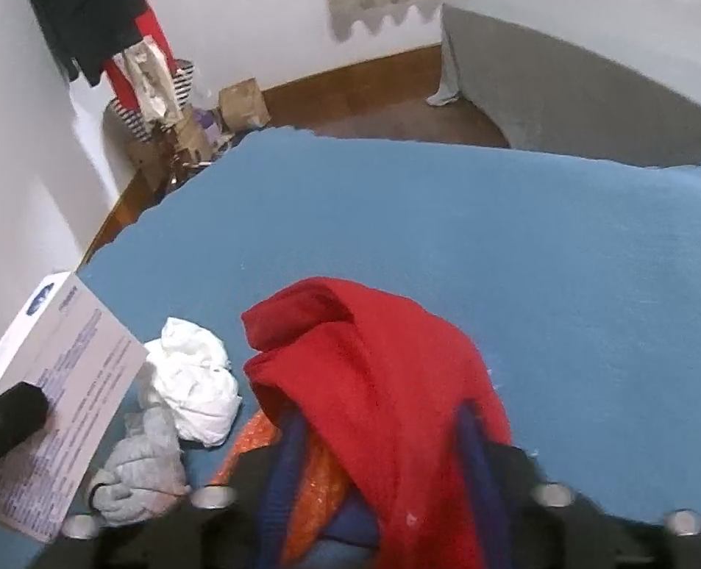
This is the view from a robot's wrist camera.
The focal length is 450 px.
**what is distance of the surface at (483, 20) to the camera
I need it in cm. Answer in JSON.**
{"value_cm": 129.7}

**what is distance of the surface at (660, 300) to the camera
I need it in cm. Answer in JSON.**
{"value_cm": 19.9}

**what is distance of the surface at (212, 51) to the camera
I need it in cm. Answer in JSON.**
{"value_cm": 208.8}

**what is distance of the surface at (546, 408) to the camera
I need it in cm. Answer in JSON.**
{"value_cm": 17.8}

